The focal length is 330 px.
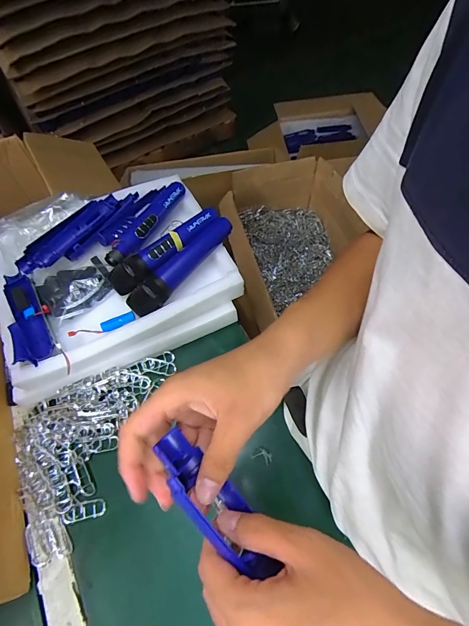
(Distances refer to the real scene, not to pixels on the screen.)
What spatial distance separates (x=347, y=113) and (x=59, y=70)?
1443mm

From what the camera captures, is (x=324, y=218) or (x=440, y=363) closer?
(x=440, y=363)

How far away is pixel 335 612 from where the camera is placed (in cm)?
16.1

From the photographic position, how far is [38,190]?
3.543 feet

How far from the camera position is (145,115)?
184.3 centimetres

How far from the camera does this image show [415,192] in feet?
0.69

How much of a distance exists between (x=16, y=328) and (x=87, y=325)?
0.316ft

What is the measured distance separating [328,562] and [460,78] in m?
0.28

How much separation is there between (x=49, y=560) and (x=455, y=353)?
0.51 meters

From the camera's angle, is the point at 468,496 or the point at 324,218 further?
the point at 324,218

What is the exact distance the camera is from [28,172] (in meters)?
1.02

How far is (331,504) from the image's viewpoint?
0.33 metres

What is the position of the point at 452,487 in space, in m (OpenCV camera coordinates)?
(0.138, 0.110, 0.211)

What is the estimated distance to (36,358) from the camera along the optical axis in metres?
0.46

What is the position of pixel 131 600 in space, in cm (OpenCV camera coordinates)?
(-12.4, 34.4, 40.0)

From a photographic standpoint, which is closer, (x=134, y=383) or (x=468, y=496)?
(x=468, y=496)

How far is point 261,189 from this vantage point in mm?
1019

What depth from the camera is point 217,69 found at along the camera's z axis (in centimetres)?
184.8

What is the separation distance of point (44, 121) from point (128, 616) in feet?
6.89

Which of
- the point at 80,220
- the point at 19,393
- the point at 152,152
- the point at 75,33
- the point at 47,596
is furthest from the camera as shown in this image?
the point at 152,152

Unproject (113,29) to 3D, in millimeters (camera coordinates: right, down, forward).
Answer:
(-553, -1300, 1529)

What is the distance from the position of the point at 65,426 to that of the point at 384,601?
1.465 feet

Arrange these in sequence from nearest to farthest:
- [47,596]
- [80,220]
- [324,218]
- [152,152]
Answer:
[47,596]
[80,220]
[324,218]
[152,152]
